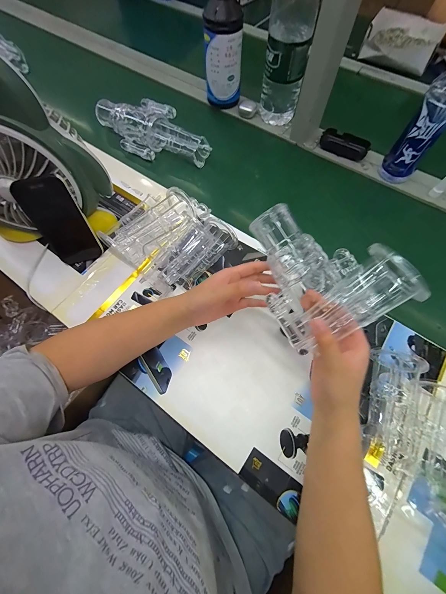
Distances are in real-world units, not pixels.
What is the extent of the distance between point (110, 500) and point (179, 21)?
1678mm

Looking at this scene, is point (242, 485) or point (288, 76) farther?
point (288, 76)

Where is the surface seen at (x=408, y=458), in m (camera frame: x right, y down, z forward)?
(0.255, 0.222, 0.343)

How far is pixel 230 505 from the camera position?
43.9cm

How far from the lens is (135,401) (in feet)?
1.630

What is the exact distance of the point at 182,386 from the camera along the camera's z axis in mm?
394

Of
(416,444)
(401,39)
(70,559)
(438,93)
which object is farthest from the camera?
(401,39)

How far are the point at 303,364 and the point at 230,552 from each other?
32.2 cm

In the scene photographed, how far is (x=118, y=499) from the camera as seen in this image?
0.261 meters

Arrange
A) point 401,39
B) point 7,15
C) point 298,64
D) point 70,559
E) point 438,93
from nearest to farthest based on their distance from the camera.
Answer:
point 70,559, point 438,93, point 298,64, point 401,39, point 7,15

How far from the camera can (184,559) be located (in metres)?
0.250

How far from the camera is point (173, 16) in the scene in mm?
1090

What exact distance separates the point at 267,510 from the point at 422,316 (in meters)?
0.725

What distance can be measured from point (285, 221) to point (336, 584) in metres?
0.397

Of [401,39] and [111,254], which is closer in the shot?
[111,254]

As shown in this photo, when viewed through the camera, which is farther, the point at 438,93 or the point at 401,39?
the point at 401,39

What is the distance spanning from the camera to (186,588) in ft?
0.752

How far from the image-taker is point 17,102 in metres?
0.337

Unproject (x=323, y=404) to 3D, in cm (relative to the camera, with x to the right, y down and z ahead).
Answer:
(11.8, 12.6, 29.5)

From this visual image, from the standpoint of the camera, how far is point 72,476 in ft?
0.820

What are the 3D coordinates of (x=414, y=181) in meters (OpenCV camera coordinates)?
(0.420, -0.254, 0.549)

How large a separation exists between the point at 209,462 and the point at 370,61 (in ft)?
3.786
